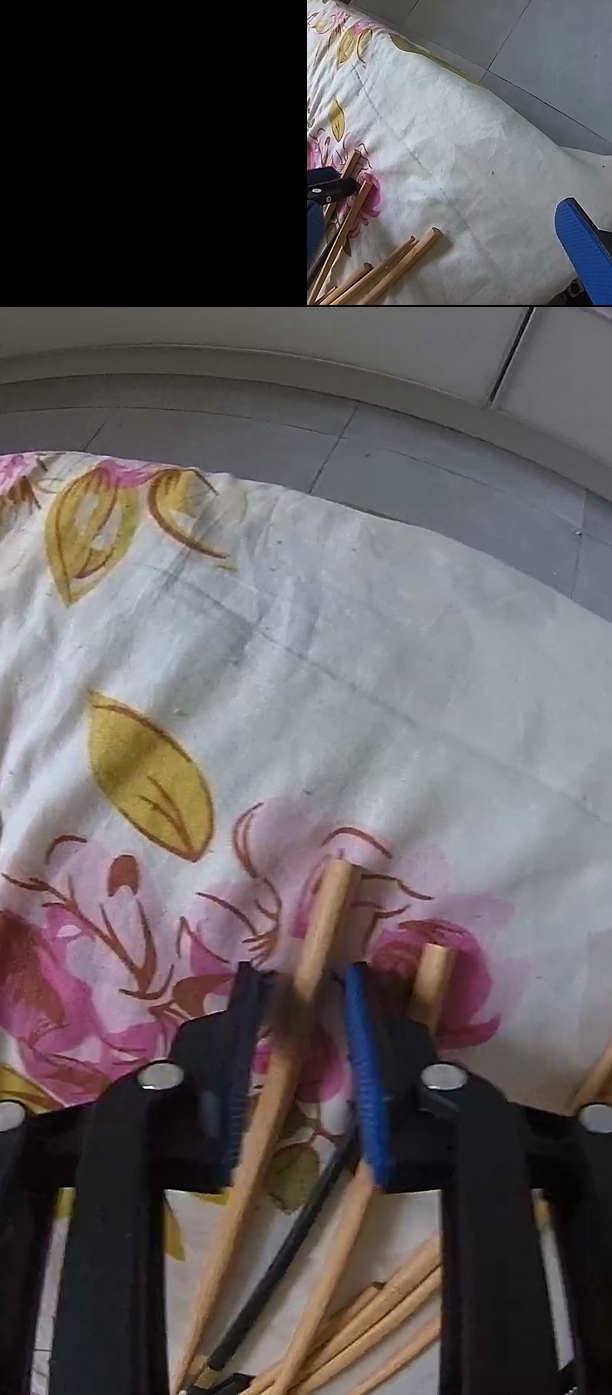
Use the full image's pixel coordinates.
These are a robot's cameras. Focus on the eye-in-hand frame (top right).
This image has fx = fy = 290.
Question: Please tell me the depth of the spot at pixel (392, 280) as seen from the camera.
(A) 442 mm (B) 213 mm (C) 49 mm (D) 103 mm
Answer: (B) 213 mm

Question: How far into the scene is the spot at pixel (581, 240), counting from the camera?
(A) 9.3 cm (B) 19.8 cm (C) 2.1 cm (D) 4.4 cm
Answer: (A) 9.3 cm

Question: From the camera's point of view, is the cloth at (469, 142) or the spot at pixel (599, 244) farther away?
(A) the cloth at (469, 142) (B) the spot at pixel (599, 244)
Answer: (A) the cloth at (469, 142)

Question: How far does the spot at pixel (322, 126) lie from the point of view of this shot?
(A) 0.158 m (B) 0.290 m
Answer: (B) 0.290 m

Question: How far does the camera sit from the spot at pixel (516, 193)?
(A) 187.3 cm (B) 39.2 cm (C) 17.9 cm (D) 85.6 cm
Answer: (C) 17.9 cm

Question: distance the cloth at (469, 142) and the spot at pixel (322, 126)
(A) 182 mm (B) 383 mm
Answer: (A) 182 mm

